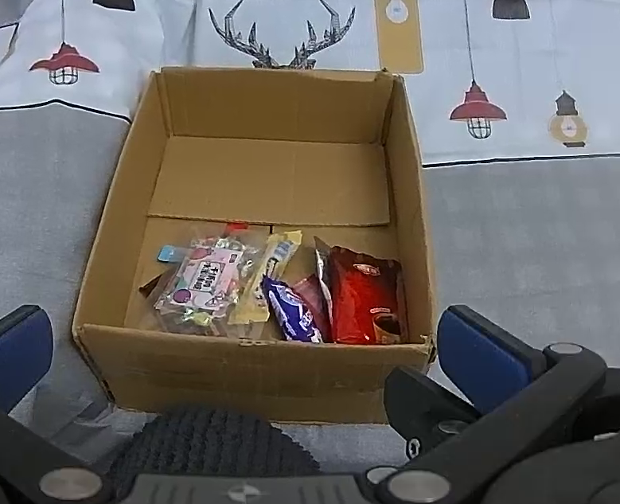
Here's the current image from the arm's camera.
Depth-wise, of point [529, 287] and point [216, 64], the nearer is point [529, 287].
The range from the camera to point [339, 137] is 704 mm.
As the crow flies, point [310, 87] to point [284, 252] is 192 mm.
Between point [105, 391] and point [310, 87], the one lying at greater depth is point [310, 87].
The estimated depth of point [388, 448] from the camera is 521 mm.
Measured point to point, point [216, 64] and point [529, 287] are 469 mm apart.
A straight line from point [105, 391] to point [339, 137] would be 395 mm long.
